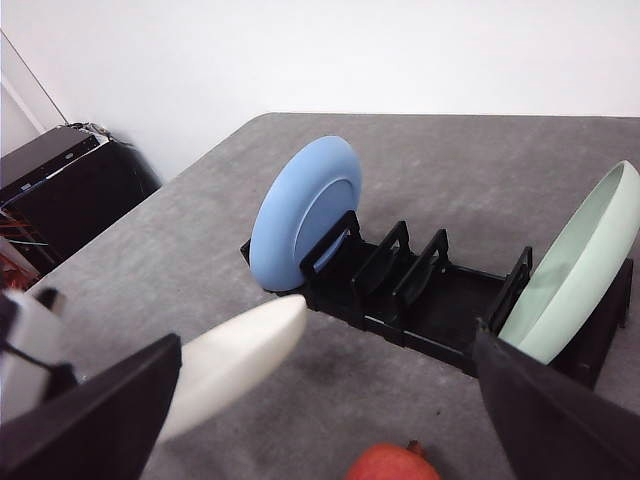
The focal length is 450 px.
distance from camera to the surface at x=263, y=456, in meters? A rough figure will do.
Approximately 0.43 m.
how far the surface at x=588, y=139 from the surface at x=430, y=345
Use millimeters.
Close to 412 mm.
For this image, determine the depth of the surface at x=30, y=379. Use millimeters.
284 mm or so.
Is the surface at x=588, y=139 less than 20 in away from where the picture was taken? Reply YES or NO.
NO
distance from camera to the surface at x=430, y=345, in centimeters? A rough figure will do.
Close to 45 cm.
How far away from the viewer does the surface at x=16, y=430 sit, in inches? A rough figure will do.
3 in from the camera.
